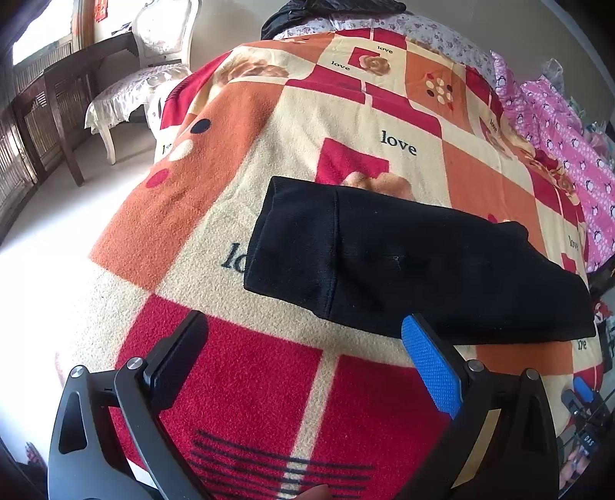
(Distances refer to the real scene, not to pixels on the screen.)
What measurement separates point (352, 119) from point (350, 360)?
0.981ft

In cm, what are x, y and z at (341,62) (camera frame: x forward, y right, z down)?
(52.3, 10.7, -55.2)

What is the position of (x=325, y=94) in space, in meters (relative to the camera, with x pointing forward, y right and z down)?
(0.302, 0.032, -0.239)

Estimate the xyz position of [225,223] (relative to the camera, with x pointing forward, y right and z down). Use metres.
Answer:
(0.196, -0.068, -0.024)

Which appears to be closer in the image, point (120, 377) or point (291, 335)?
point (120, 377)

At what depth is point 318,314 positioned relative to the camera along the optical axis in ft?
0.497

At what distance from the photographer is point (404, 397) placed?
13.0cm

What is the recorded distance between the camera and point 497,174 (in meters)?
0.293

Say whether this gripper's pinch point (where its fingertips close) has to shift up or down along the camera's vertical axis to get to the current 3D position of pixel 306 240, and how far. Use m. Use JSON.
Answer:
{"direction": "up", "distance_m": 0.042}

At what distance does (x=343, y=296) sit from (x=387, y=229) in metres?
0.058

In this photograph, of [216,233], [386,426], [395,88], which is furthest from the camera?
[395,88]

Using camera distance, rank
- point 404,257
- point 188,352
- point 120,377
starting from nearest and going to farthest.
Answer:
point 120,377, point 188,352, point 404,257

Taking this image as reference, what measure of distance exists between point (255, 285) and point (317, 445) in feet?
0.365

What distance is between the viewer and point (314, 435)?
0.112 metres

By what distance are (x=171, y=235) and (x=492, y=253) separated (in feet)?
0.933

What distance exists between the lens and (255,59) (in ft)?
1.486

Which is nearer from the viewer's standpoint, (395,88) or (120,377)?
(120,377)

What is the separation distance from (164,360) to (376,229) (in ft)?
0.487

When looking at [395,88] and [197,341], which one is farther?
[395,88]

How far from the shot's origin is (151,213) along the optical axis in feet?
0.627

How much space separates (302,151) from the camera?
10.27 inches

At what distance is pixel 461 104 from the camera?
55.7 centimetres

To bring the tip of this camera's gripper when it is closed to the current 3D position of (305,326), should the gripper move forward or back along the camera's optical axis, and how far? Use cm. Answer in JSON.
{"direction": "forward", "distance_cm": 2.4}

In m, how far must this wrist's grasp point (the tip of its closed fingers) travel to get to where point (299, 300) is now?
0.022

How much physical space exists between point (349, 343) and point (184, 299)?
12.0 centimetres

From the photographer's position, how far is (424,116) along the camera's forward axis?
311 mm

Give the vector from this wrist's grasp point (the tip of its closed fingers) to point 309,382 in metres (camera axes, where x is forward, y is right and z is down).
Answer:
(0.002, 0.004, 0.048)
